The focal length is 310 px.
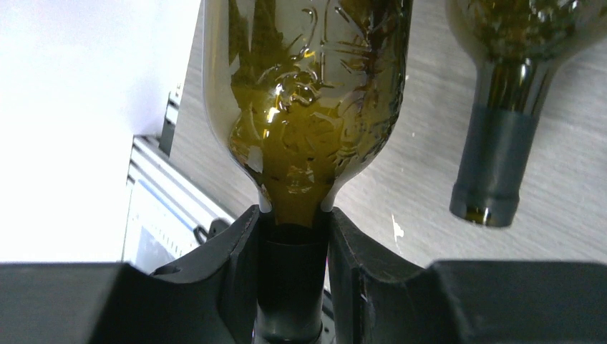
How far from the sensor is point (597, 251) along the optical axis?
19.6 centimetres

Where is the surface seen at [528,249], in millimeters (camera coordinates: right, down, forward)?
(162, 52, 216)

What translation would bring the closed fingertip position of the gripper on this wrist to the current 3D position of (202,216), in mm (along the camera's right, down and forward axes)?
(-129, 37, 270)

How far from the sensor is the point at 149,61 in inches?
17.57

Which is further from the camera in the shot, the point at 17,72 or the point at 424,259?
the point at 17,72

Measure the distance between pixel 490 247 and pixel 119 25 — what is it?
18.84 inches

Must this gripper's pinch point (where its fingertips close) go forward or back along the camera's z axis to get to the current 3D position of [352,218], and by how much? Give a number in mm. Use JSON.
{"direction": "forward", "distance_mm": 144}

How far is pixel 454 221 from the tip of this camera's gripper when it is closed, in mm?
156

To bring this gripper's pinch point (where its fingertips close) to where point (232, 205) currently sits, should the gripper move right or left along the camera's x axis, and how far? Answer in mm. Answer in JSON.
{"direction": "left", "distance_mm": 81}

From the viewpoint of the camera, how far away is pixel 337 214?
0.424ft

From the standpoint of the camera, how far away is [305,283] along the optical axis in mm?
120

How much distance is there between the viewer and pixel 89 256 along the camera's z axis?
53.8cm

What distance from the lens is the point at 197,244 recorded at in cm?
43.1

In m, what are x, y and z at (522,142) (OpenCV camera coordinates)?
(0.103, -0.015, 0.141)

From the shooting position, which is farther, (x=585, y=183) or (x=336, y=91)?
(x=585, y=183)

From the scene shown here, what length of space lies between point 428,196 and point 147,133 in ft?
1.454

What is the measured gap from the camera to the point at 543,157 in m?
0.205

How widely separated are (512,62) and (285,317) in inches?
5.72

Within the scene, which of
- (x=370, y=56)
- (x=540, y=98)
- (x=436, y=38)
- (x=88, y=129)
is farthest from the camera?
(x=88, y=129)

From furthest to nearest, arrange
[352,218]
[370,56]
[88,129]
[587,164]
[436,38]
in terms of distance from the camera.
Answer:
[88,129] → [352,218] → [436,38] → [587,164] → [370,56]

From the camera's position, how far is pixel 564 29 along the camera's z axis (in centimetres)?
12.2

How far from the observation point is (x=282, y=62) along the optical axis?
0.092m

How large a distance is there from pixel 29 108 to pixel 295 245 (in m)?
0.425

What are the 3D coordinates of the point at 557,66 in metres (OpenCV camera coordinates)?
(0.112, -0.047, 0.133)

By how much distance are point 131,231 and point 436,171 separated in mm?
515

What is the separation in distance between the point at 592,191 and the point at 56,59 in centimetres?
52.6
